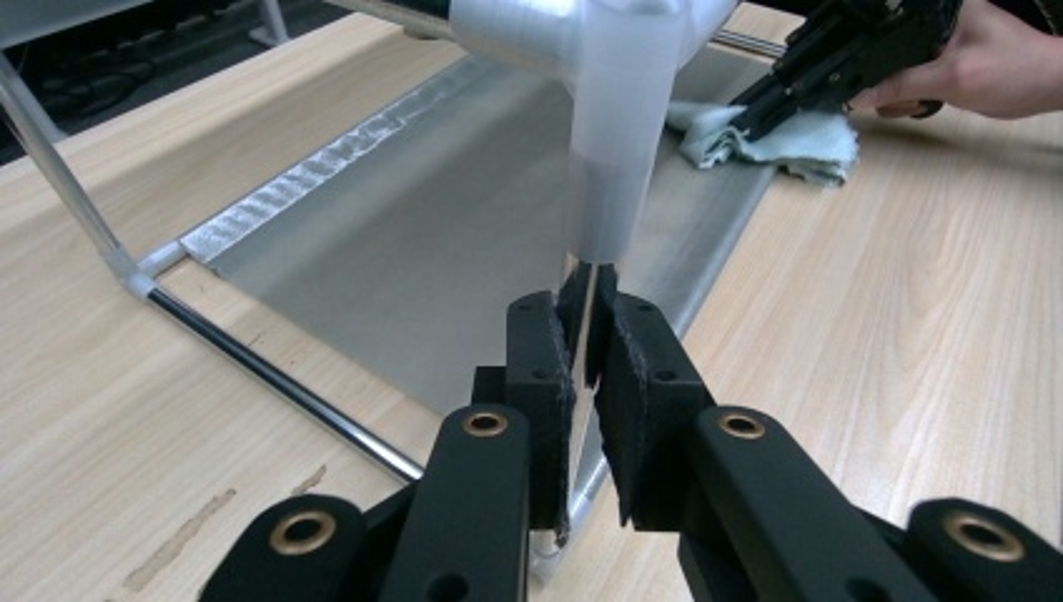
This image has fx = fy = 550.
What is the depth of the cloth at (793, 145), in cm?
35.6
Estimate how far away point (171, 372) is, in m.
0.264
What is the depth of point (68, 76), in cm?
165.0
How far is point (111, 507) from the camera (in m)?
0.221
